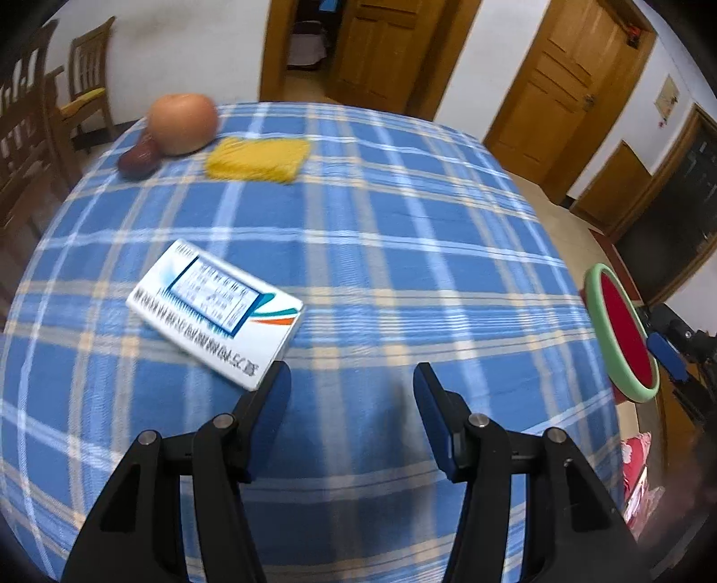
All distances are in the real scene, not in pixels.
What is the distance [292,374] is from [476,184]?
0.278m

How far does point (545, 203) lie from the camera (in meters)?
1.666

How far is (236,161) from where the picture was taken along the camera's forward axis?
0.625 feet

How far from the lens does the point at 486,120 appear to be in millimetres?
1258

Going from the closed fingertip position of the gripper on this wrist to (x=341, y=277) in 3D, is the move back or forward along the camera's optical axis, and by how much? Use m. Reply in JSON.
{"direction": "forward", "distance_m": 0.037}

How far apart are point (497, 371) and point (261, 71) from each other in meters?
1.576

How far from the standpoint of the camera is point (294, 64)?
217.4 cm

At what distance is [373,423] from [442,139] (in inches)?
14.41

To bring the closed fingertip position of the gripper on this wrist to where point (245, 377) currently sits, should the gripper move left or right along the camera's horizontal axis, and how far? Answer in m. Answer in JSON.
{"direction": "left", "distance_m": 0.048}

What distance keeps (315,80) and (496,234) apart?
2836 mm

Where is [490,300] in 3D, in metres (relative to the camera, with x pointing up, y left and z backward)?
(-0.002, -0.099, -0.185)

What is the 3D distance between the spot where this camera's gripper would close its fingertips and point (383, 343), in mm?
26

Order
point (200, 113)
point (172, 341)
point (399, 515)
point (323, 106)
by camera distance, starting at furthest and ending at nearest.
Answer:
point (323, 106)
point (200, 113)
point (172, 341)
point (399, 515)

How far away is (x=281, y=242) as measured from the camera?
173 millimetres

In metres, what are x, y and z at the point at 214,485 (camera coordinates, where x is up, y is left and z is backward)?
(-0.045, 0.034, -0.048)

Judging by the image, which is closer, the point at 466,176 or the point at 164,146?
the point at 164,146

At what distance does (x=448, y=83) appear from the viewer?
108.1cm

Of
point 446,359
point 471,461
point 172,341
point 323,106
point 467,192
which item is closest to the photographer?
point 471,461

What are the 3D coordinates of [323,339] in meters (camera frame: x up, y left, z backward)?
(-0.023, 0.017, -0.144)

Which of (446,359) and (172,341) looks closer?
(172,341)

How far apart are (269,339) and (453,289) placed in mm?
126

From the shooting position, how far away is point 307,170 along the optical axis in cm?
22.1

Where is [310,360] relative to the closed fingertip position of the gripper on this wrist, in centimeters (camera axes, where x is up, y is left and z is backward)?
(0.2, 2.2, -0.6)

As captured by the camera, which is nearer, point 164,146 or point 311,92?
point 164,146

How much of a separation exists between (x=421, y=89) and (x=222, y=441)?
1.730 meters

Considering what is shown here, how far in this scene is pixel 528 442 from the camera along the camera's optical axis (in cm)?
6.6

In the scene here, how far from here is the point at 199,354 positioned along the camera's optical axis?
0.109 meters
